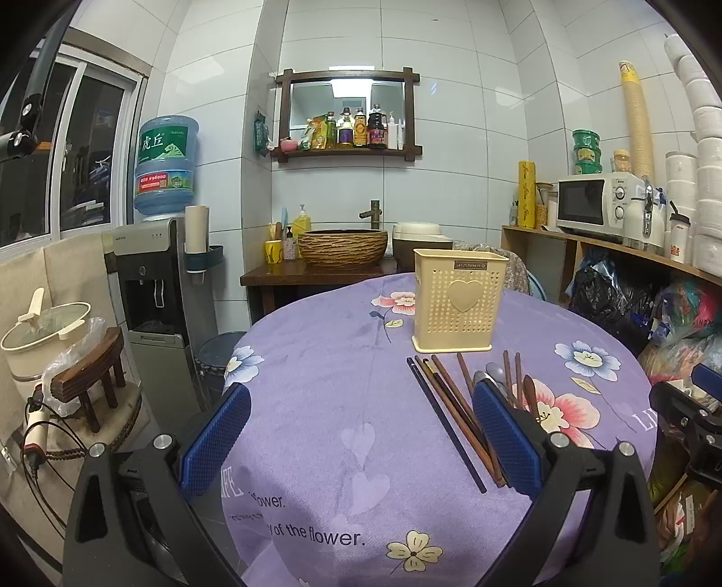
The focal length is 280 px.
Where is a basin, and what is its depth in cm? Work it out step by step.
Position in the image: (342, 246)
Edges: (342, 230), (342, 268)
Size in pixels = 268 − 230 = 38 px
True size ≈ 14.5 cm
Distance from the camera = focal length × true size ÷ size in pixels = 280 × 14.5 ÷ 38 = 106.8 cm
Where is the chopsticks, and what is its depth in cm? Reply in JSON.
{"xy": [445, 411], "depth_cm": 28.7}
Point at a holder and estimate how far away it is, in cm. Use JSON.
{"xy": [458, 300], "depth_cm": 39.1}
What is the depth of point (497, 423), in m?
0.09
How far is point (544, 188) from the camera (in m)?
1.09
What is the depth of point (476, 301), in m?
0.39
